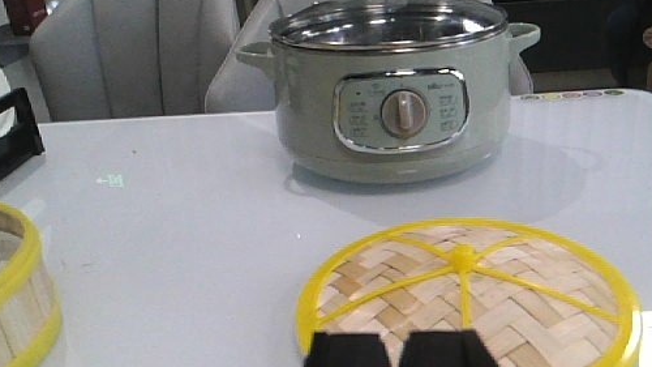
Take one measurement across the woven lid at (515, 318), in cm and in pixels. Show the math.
Real span: about 21.3 cm
Opposite edges: (328, 261), (635, 355)
Span in pixels = sqrt((635 - 328)^2 + (355 - 261)^2) = 321 px
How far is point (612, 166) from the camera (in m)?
0.649
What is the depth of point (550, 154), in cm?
68.5
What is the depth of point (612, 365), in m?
0.353
